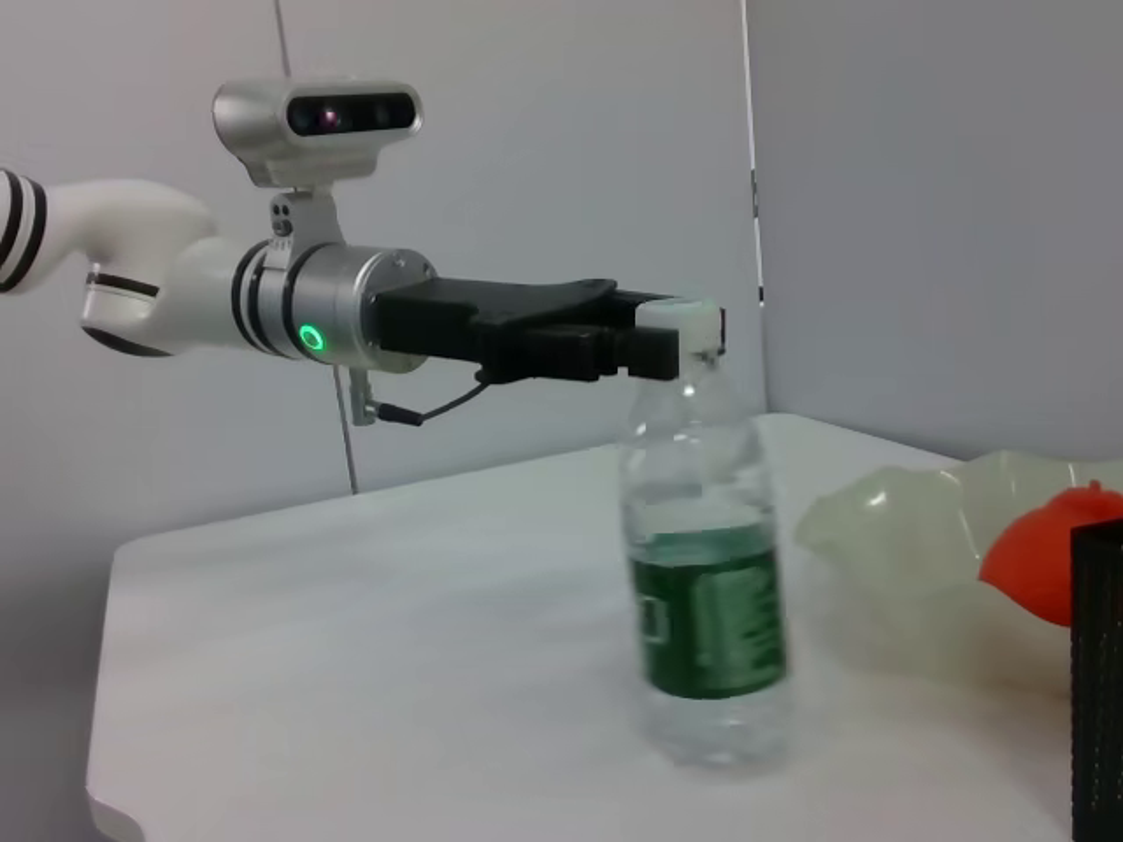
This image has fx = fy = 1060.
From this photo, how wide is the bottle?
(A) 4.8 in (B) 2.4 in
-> B
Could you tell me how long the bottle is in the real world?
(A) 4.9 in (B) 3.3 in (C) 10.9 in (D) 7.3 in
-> D
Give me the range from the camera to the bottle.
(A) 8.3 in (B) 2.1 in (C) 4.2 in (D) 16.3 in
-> D
